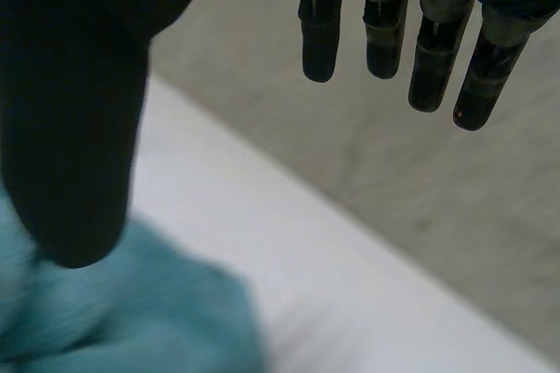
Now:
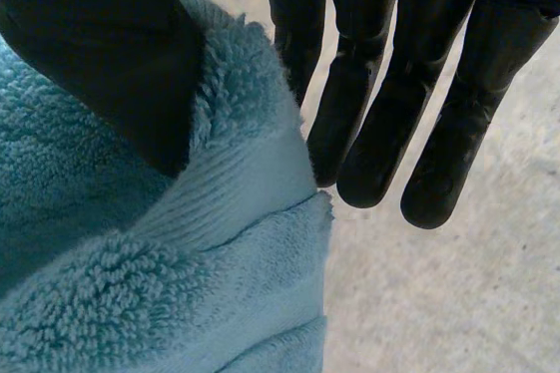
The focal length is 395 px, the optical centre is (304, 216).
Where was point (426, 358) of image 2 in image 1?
[529, 194]
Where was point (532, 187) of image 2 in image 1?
out of view
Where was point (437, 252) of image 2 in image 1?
[550, 82]
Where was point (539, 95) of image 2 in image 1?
out of view
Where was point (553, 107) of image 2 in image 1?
out of view
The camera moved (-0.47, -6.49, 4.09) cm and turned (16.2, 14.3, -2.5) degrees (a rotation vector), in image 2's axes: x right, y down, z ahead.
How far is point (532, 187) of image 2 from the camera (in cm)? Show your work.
Same point in image 1: out of view, so can't triangulate
Estimated depth ≈ 60.2 cm
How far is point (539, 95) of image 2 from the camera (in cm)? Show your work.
Same point in image 1: out of view, so can't triangulate
Estimated depth ≈ 60.8 cm
